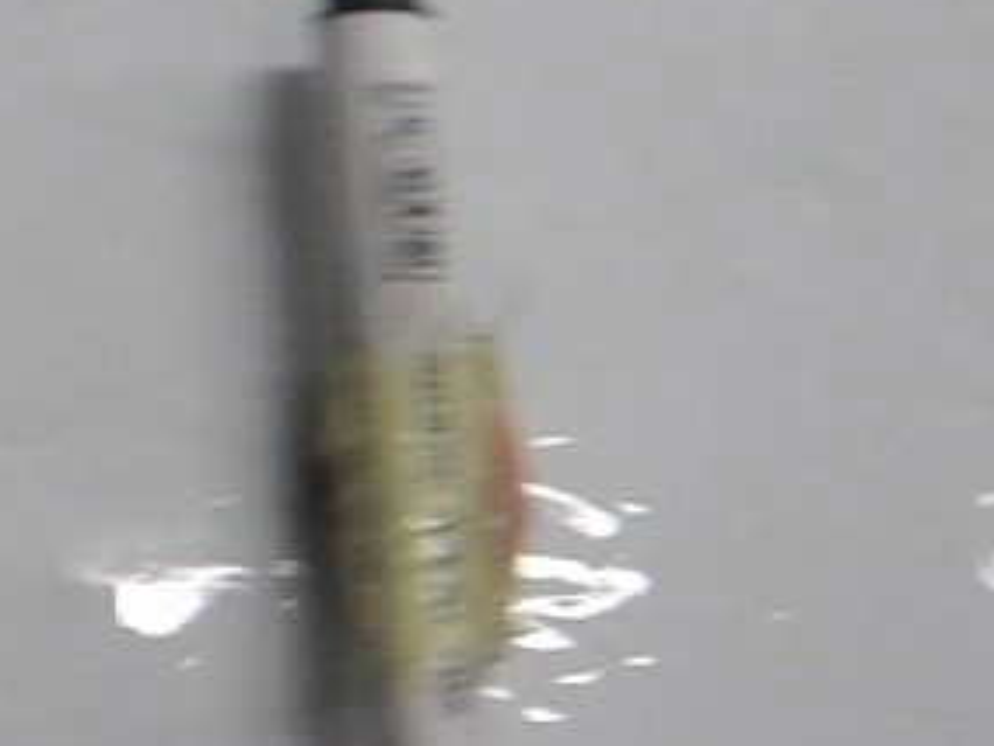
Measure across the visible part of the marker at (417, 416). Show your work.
Actual span ≈ 2.3 cm
Endpoints: (329, 422), (503, 412)
Span in the image = √((503 - 329)² + (422 - 412)²) = 174 px
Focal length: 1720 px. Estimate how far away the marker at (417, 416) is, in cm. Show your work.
Depth = focal length × actual span / span in the image = 1720 × 2.3 / 174 = 22.7 cm
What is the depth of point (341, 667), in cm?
24.3
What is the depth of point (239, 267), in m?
0.24
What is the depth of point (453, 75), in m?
0.24
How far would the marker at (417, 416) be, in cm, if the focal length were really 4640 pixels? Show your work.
Depth = focal length × actual span / span in the image = 4640 × 2.3 / 174 = 61.3 cm
